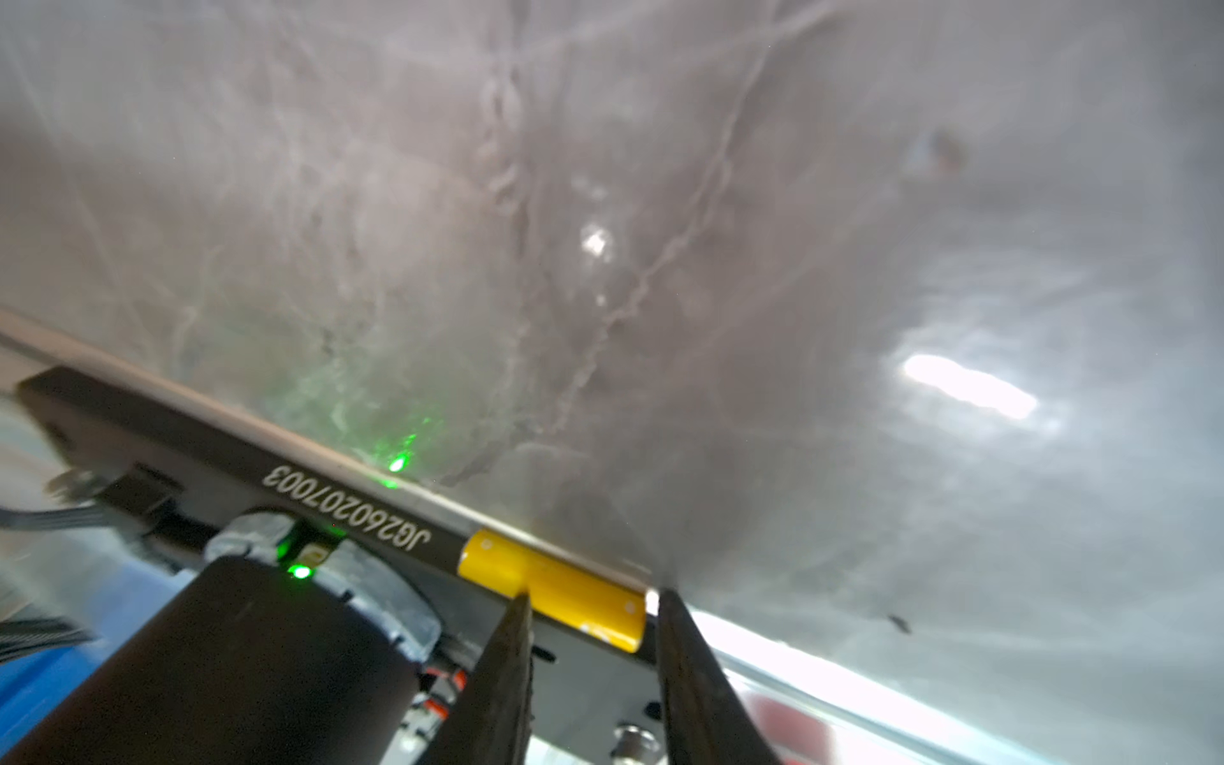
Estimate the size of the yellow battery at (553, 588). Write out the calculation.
True size ≈ 4.4 cm
Edge pixels: (463, 551), (644, 626)
Size in the image = sqrt((644 - 463)^2 + (626 - 551)^2) = 196 px
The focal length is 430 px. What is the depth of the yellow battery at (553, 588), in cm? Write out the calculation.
Depth = focal length * true size / size in the image = 430 * 4.4 / 196 = 9.7 cm
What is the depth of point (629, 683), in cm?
10.6
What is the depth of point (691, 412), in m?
0.07
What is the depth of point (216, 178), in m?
0.07
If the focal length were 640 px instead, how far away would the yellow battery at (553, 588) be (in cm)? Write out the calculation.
Depth = focal length * true size / size in the image = 640 * 4.4 / 196 = 14.4 cm
